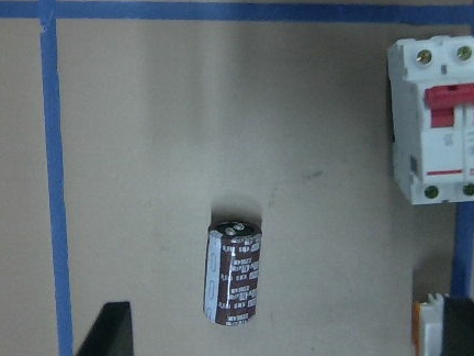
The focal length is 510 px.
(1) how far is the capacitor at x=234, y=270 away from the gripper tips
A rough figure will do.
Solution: 5 in
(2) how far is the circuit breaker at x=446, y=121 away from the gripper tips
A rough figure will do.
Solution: 5 in
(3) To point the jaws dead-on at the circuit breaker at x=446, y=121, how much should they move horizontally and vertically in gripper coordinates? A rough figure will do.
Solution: 3 in to the right, 2 in up
